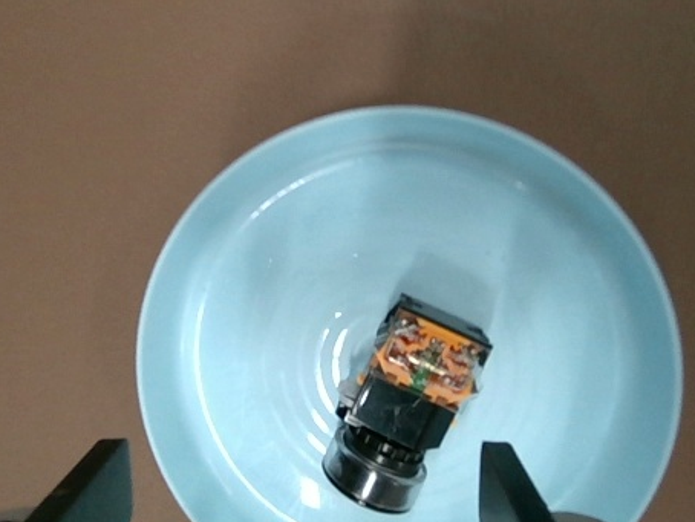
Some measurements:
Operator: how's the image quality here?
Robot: it's a bit soft and grainy, but clear enough to make things out, with some shiny reflections.
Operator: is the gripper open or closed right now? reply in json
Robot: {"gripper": "open"}
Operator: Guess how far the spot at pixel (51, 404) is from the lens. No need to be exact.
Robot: around 24 cm
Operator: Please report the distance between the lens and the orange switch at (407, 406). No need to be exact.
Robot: around 19 cm
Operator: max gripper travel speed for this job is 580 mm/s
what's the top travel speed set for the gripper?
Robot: the top travel speed is set to 580 mm/s.
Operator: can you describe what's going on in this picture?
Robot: a light blue round plate sits on a plain brown surface, with a black and orange electrical part that looks like a push button switch lying on it. two dark gripper fingers poke in from the bottom of the view, spread apart on either side of the part.
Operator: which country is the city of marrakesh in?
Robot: morocco
